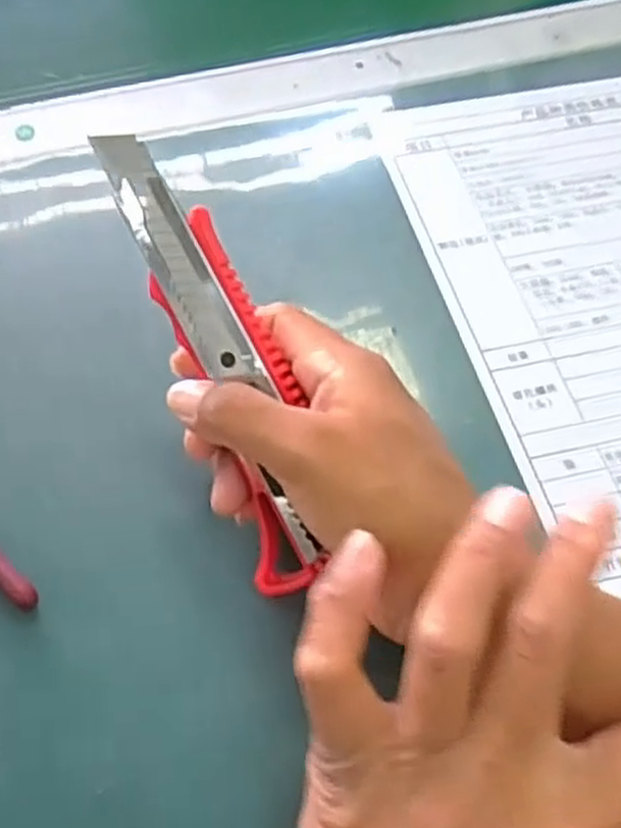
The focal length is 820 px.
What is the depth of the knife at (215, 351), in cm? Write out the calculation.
Edges: (133, 135), (302, 590)
True span across the line of sight: about 16.6 cm
Span in pixels = sqrt((302 - 133)^2 + (590 - 135)^2) = 485 px
Distance = focal length * true span / span in pixels = 820 * 16.6 / 485 = 28.1 cm
